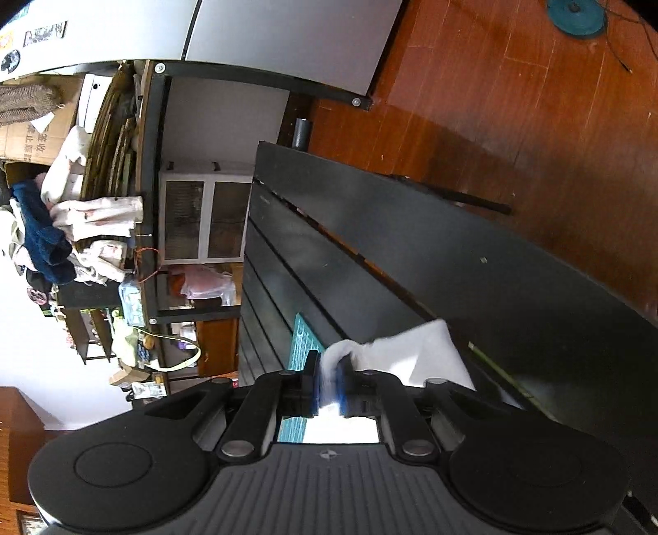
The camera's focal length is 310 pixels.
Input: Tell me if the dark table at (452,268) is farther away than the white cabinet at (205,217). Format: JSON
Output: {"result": false}
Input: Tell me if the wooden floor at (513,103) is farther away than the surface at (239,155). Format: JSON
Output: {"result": false}
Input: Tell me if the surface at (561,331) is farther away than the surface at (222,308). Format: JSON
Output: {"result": false}
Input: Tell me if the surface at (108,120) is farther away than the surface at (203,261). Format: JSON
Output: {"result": false}
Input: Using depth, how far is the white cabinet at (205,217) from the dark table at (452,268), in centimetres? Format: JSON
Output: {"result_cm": 130.7}
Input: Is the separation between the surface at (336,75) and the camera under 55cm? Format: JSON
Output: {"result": false}
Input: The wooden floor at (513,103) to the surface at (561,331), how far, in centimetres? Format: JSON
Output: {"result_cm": 67.1}
